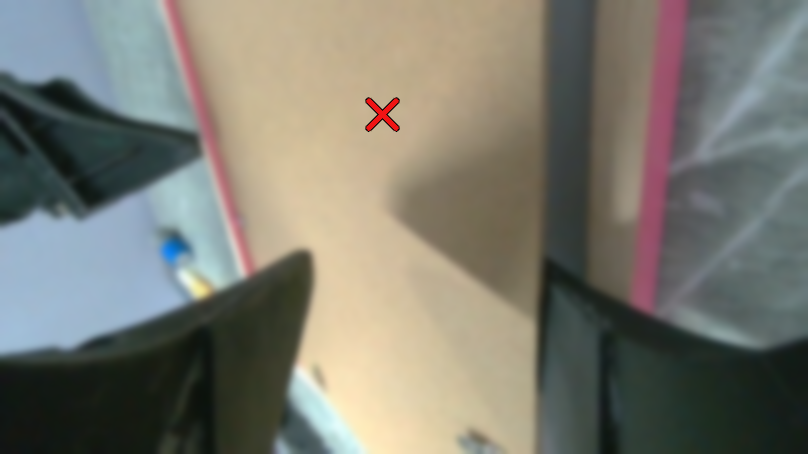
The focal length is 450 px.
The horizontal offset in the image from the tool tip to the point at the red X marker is 1.3cm left.
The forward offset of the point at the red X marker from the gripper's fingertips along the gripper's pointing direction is 4.4cm.
